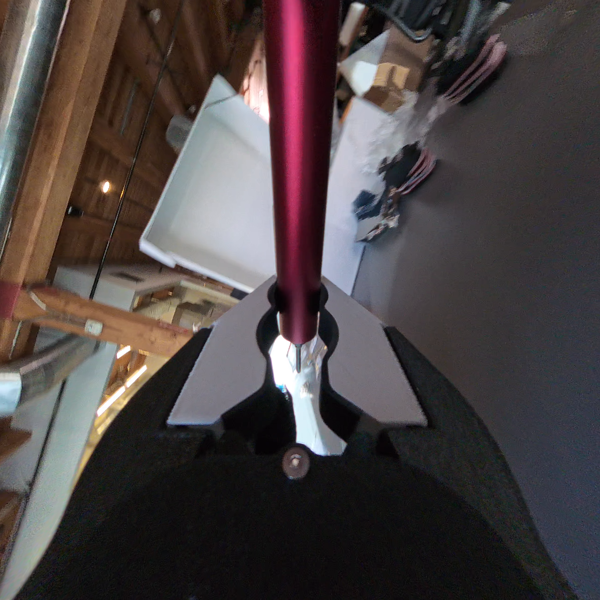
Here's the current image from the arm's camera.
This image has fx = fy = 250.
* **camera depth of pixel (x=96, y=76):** 2.273 meters
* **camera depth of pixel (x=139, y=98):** 3.898 meters
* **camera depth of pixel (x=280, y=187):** 0.085 meters
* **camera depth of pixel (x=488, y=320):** 0.159 meters
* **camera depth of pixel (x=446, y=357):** 0.178 meters
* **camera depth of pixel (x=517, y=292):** 0.147 meters
